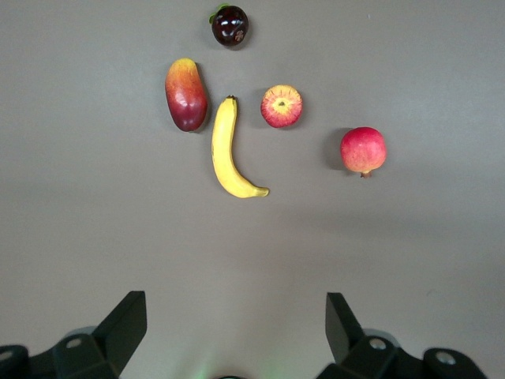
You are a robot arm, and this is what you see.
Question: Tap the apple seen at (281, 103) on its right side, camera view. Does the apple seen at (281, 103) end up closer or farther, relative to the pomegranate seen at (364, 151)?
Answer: farther

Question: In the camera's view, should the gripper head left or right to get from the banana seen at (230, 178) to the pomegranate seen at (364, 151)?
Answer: right

